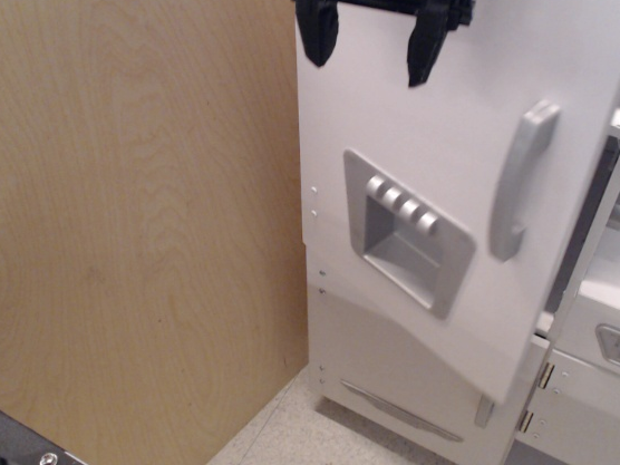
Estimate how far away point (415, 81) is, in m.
0.360
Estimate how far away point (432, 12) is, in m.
0.328
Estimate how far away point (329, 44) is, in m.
0.387
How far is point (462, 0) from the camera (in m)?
0.330
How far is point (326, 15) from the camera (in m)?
0.368
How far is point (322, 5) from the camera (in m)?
0.358
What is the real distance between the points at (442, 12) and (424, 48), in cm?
2.2
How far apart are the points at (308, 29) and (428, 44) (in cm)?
6.6
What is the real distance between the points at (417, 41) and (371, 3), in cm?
3.1
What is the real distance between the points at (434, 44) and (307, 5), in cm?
6.9
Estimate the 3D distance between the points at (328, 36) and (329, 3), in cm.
2.0
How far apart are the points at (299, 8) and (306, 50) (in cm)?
2.6
